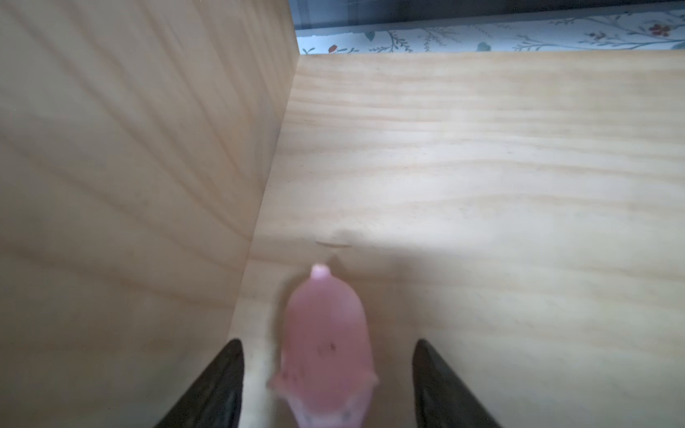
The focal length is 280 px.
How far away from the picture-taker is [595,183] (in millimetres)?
130

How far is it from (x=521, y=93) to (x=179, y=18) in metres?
0.17

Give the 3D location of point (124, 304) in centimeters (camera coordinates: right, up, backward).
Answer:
(-5.3, -2.1, -6.6)

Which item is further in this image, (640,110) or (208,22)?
(640,110)

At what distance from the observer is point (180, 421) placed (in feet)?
0.21

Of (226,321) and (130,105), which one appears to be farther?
(226,321)

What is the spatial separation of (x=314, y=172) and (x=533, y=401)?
0.398 feet

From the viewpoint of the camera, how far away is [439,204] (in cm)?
13.2

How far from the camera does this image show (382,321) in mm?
115

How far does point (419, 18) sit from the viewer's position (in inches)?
12.16

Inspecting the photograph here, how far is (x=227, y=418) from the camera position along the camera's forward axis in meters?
0.09

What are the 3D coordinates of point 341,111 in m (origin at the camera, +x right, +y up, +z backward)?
(-0.001, 0.056, -0.158)

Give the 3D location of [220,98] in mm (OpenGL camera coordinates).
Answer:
(-45, 40, -97)

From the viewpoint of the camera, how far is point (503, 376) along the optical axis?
0.347 feet

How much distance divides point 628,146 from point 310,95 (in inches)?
6.39

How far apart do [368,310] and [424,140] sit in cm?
8.5

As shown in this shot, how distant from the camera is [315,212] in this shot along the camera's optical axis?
13.5cm

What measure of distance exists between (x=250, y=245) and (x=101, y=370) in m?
0.07

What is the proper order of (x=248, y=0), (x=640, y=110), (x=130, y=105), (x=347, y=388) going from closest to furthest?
(x=130, y=105) → (x=347, y=388) → (x=248, y=0) → (x=640, y=110)

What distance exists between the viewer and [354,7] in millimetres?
301

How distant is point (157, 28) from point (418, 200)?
0.11m

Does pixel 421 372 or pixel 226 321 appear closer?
pixel 421 372

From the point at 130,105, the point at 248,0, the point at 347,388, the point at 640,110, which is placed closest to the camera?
the point at 130,105
